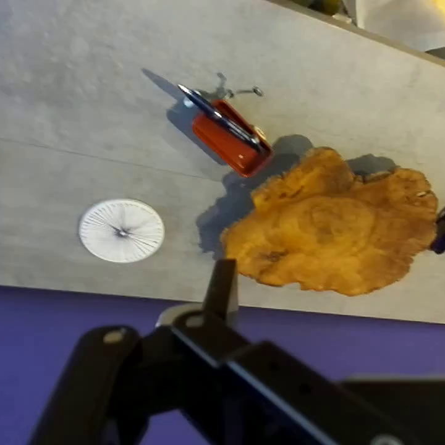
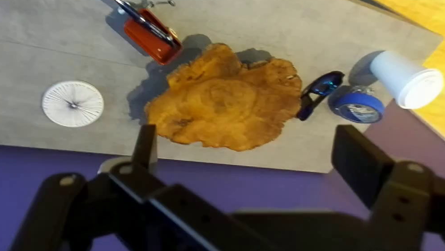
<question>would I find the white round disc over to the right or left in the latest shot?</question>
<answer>left</answer>
